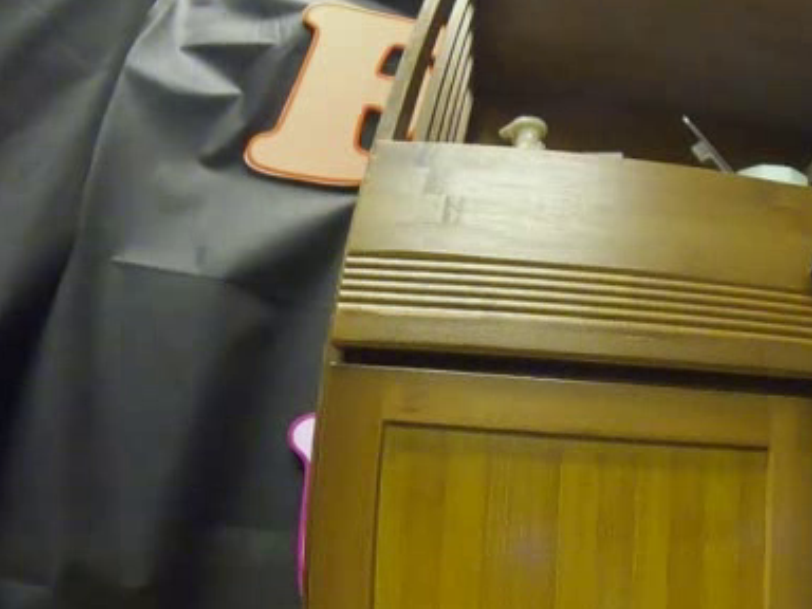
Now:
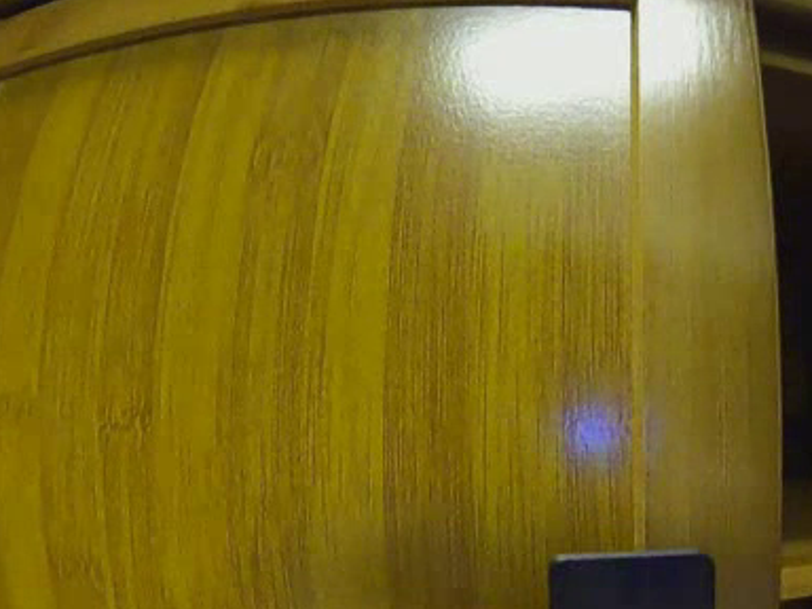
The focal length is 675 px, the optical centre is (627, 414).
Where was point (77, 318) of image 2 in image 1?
[499, 588]
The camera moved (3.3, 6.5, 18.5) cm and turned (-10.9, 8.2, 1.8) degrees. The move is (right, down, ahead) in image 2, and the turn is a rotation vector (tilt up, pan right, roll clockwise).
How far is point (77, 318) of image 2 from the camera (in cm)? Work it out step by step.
Match in image 1: (499, 588)
Lens distortion: too large to triangulate
Estimated depth ≈ 12.6 cm
